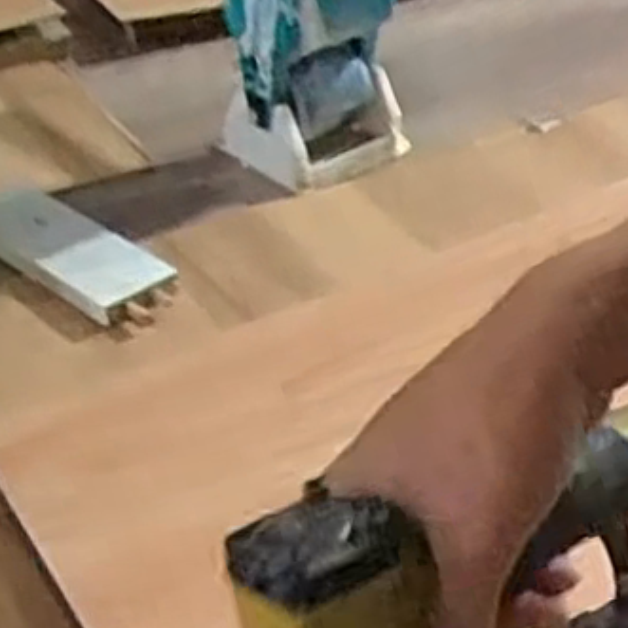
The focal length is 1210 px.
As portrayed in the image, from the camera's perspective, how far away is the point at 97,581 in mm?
547

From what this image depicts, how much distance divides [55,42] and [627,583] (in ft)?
2.60

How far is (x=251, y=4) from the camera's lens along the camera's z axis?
2.774 feet

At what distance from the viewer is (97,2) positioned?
3.533 feet

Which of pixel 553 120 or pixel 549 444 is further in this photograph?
pixel 553 120

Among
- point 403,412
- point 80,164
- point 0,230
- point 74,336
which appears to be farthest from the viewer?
point 80,164

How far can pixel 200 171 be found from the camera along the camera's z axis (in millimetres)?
917

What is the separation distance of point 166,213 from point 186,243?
9.2 centimetres

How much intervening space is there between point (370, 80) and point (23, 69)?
0.988ft

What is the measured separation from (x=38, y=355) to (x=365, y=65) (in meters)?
0.34

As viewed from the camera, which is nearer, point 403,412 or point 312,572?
point 312,572

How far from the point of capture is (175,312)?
759 mm

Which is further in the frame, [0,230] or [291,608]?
[0,230]

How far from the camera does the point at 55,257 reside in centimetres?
77.9

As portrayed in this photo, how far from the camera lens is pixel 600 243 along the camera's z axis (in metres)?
0.36

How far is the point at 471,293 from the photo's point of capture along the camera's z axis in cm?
73.7

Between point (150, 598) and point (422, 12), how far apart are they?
73.4 centimetres

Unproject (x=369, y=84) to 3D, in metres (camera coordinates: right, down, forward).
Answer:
(0.041, -0.168, 0.930)

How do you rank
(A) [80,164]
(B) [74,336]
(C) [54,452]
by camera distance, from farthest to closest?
(A) [80,164] > (B) [74,336] > (C) [54,452]

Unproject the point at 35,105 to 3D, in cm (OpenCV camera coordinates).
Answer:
(-22.2, -16.4, 99.6)

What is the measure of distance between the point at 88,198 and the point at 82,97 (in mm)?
144

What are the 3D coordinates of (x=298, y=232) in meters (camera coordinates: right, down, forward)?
(-0.010, -0.054, 0.830)

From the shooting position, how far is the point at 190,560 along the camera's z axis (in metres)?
0.56
